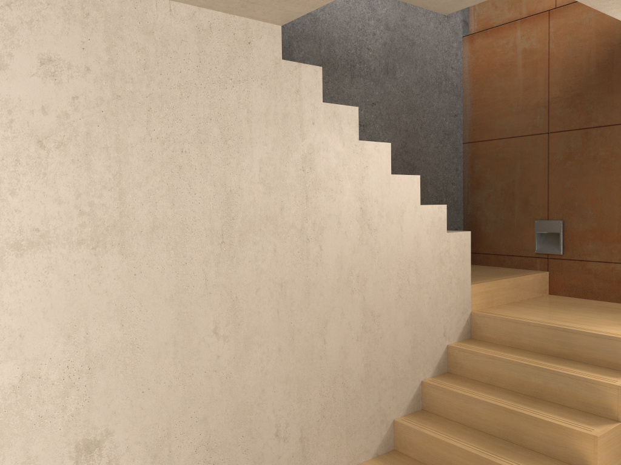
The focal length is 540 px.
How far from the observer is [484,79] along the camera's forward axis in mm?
4578

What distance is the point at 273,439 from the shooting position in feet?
8.68

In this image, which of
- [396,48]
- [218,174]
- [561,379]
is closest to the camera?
[218,174]

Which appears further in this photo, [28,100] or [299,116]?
[299,116]

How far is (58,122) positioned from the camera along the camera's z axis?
6.58 feet

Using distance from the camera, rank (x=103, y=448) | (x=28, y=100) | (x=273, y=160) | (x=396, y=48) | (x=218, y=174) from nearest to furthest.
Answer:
1. (x=28, y=100)
2. (x=103, y=448)
3. (x=218, y=174)
4. (x=273, y=160)
5. (x=396, y=48)

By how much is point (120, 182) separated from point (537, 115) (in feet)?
11.0

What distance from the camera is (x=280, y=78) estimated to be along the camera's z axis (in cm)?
261

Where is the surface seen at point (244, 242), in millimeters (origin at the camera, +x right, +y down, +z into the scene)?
(-310, 47, 2508)

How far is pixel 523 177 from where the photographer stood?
171 inches

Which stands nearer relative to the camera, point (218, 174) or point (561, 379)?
point (218, 174)

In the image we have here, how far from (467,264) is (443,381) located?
0.79 meters

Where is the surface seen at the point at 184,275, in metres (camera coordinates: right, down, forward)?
(-0.55, 0.19, 2.33)

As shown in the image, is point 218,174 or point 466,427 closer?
point 218,174

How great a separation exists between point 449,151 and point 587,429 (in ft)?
8.77

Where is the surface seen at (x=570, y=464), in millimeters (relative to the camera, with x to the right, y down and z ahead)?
(1252, 1117, 2590)

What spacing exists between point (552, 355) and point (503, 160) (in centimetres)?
187

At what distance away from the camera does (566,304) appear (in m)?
3.80

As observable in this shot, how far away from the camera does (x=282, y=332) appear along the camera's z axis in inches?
105

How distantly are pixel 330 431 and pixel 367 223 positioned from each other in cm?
114

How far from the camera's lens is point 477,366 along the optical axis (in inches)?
129

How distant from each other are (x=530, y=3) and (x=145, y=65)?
135 inches

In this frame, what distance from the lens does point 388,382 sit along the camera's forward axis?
313 centimetres
